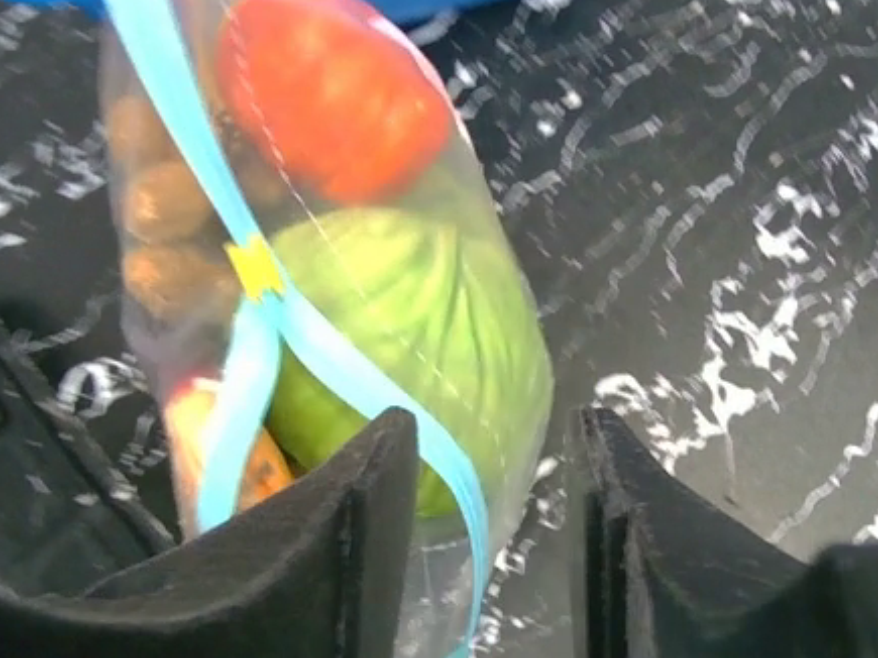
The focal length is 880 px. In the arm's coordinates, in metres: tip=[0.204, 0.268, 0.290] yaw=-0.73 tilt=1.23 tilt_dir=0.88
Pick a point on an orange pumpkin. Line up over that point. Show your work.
Orange pumpkin: pixel (338, 101)
Going straight down, the gripper lands at: (577, 561)
Gap right in the picture ~ -0.049 m
Gap up in the picture ~ 0.101 m
Picture right, in the arm's axes = (cos(yaw), sin(yaw)) = (cos(-0.73), sin(-0.73)) = (0.745, -0.667)
Picture up, in the arm's axes = (-sin(yaw), cos(yaw)) = (0.667, 0.745)
Move = gap right * picture right + gap up * picture up = -0.049 * (0.745, -0.667) + 0.101 * (0.667, 0.745) = (0.031, 0.108) m
New position = tip + move = (0.204, 0.268) + (0.031, 0.108) = (0.235, 0.376) m
Distance to move = sqrt(0.031**2 + 0.108**2) = 0.112 m
Lined up already (within 0.02 m)? 0.112 >= 0.02, so no
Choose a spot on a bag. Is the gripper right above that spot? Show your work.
Bag: pixel (325, 303)
Going straight down, the gripper lands at: (577, 561)
Gap right in the picture ~ -0.045 m
Gap up in the picture ~ 0.040 m
Picture right, in the arm's axes = (cos(yaw), sin(yaw)) = (cos(-0.73), sin(-0.73)) = (0.745, -0.667)
Picture up, in the arm's axes = (-sin(yaw), cos(yaw)) = (0.667, 0.745)
Move = gap right * picture right + gap up * picture up = -0.045 * (0.745, -0.667) + 0.040 * (0.667, 0.745) = (-0.007, 0.060) m
New position = tip + move = (0.204, 0.268) + (-0.007, 0.060) = (0.197, 0.328) m
Distance to move = sqrt((-0.007)**2 + 0.060**2) = 0.060 m
Lined up (within 0.02 m)? 0.060 >= 0.02, so no
